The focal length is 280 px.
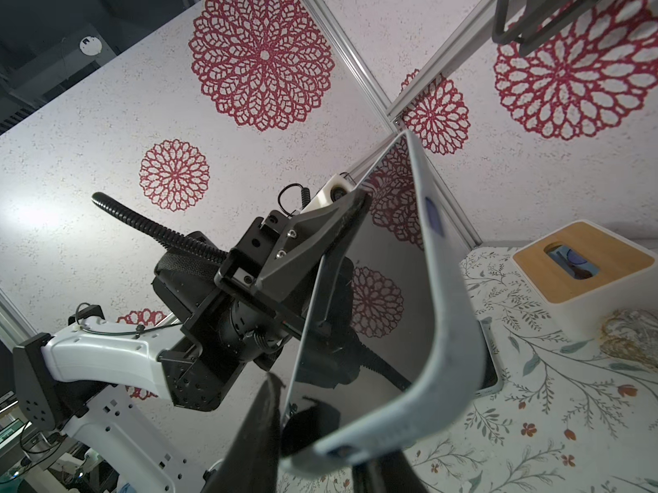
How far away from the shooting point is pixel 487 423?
0.382 meters

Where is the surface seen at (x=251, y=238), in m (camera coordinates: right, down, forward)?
(-0.055, -0.005, 0.194)

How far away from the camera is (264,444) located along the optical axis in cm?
7.2

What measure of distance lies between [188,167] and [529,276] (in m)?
0.759

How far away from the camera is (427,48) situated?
57.4 centimetres

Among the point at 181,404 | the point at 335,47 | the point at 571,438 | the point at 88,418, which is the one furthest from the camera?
the point at 335,47

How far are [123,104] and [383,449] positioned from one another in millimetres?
874

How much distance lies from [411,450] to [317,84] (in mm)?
794

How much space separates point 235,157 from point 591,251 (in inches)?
28.77

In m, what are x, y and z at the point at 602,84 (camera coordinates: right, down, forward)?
(0.382, -0.212, 0.400)

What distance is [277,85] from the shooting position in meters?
0.733

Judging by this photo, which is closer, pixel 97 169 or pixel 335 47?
pixel 97 169

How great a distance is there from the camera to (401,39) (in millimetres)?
612

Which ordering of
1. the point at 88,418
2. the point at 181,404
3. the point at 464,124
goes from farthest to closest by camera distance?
the point at 464,124, the point at 88,418, the point at 181,404

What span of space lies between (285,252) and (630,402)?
1.288 feet

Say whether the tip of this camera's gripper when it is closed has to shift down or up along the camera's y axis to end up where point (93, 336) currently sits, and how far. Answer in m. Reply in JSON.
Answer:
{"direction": "down", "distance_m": 0.049}

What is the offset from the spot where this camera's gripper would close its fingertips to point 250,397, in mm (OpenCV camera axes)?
(-207, 326, 639)

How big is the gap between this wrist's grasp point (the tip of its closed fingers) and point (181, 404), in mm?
256

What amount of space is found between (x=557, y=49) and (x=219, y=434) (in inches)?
39.70

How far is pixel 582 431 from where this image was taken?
1.020 ft

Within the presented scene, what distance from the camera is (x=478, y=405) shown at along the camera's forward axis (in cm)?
40.8

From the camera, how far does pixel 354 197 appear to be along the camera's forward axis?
6.04 inches

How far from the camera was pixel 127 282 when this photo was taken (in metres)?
0.669

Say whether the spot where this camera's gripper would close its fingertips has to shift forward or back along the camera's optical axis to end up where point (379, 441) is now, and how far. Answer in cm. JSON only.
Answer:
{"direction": "back", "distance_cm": 3.4}

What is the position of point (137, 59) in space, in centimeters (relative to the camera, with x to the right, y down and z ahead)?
(-47.9, -43.7, 65.9)

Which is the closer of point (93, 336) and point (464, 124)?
point (93, 336)

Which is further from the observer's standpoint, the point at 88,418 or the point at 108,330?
the point at 88,418
